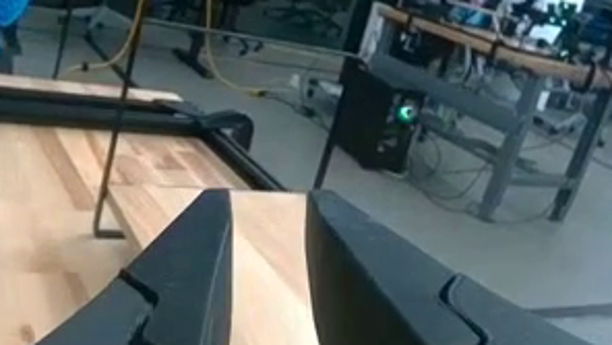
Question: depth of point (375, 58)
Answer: It's roughly 393.8 centimeters from the lens.

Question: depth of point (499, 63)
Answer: It's roughly 352.6 centimeters from the lens.

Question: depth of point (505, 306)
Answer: It's roughly 7.1 centimeters from the lens.

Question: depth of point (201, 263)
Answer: It's roughly 7.8 centimeters from the lens.

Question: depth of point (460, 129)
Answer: It's roughly 376.1 centimeters from the lens.

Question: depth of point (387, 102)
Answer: It's roughly 359.1 centimeters from the lens.

